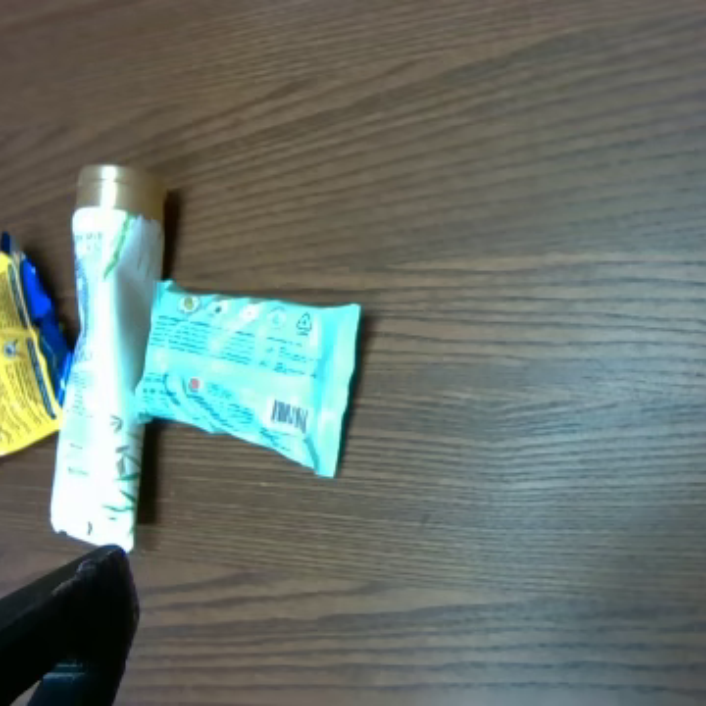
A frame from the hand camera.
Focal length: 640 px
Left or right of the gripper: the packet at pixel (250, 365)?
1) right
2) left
2
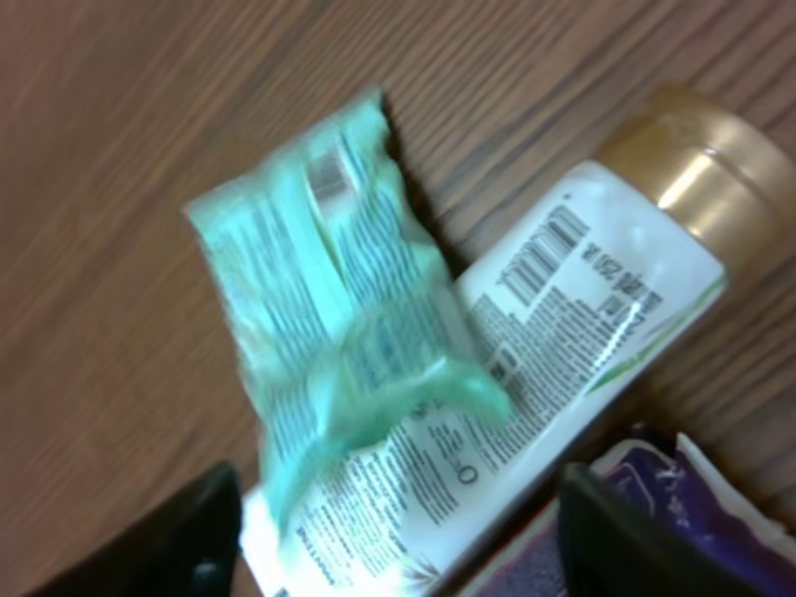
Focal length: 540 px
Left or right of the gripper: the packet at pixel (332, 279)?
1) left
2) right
1
